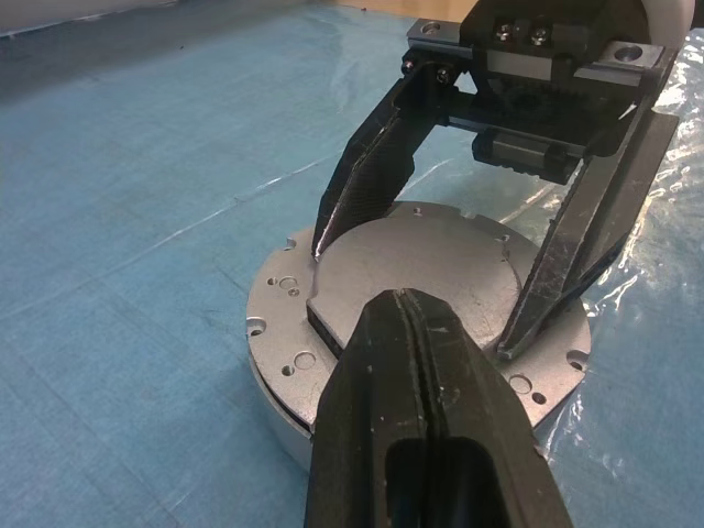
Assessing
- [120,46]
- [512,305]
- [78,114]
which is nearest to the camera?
[512,305]

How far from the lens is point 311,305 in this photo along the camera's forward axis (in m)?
0.117

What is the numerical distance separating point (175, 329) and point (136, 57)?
343 mm

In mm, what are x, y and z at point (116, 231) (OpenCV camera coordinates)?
(-114, -18, 208)

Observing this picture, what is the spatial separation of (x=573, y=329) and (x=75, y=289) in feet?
0.610

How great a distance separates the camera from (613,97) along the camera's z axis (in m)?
0.117

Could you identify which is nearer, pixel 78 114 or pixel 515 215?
pixel 515 215

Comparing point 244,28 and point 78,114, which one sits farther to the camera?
point 244,28

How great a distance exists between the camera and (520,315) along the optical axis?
10.4 centimetres

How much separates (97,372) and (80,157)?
6.63 inches

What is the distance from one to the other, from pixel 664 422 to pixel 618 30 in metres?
0.117

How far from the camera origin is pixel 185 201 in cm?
22.6

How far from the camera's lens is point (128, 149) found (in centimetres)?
26.7

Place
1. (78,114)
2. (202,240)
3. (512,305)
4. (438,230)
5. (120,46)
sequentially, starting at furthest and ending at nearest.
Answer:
(120,46)
(78,114)
(202,240)
(438,230)
(512,305)

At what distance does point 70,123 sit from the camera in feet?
0.967

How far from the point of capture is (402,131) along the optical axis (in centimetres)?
14.4

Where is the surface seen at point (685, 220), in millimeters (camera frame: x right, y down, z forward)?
(163, -24, 211)

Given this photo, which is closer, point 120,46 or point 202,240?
point 202,240

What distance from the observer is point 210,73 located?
36.2 centimetres

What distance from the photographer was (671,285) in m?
0.180

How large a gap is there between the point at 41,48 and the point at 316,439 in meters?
0.523

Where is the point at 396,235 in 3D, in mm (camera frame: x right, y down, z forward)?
(13, -10, 135)

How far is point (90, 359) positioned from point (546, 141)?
171mm
